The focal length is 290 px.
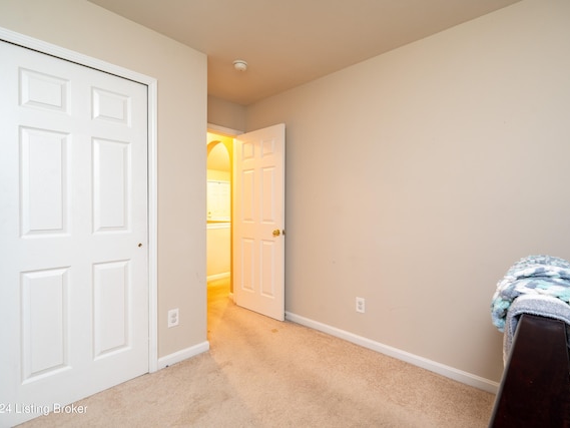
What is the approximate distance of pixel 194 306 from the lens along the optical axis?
232 centimetres

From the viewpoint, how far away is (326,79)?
2.70 meters

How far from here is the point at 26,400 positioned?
1639mm

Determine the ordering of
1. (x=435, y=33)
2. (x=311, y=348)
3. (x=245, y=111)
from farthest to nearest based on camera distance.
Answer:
(x=245, y=111)
(x=311, y=348)
(x=435, y=33)

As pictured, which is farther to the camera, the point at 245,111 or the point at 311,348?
the point at 245,111

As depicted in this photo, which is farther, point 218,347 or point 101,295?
point 218,347

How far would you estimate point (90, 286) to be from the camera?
72.8 inches

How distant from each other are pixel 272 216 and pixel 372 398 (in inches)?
71.1

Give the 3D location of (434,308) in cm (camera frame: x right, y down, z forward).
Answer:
(109, 68, 206)

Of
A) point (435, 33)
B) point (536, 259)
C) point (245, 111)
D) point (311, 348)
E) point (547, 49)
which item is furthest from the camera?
point (245, 111)

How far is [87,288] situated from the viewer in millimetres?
1837

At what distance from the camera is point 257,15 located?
1.88m

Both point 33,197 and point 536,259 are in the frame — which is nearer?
point 536,259

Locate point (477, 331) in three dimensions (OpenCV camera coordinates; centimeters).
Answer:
(127, 77, 186)

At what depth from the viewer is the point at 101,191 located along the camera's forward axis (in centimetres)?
189

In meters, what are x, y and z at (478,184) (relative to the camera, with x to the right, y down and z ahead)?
(1.28, -0.19, 1.87)

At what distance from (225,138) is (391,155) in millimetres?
2377

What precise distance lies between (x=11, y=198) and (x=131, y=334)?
1.07 metres

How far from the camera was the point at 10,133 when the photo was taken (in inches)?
62.8

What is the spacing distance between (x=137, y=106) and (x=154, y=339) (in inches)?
64.2

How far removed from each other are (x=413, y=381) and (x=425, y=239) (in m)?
0.98

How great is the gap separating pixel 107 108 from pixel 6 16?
1.91 feet

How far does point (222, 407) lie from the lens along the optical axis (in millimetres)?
1710
